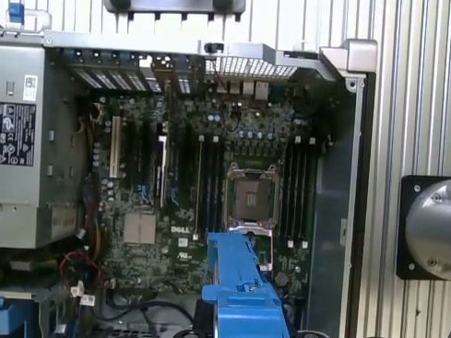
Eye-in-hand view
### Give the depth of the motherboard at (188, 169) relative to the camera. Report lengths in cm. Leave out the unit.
52.6

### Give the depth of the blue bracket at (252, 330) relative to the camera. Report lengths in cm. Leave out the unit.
11.0

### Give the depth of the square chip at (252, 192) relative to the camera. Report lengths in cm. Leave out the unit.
52.6

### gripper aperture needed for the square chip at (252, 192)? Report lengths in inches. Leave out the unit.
2.0

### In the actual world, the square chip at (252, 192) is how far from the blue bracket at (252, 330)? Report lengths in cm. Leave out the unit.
42.2

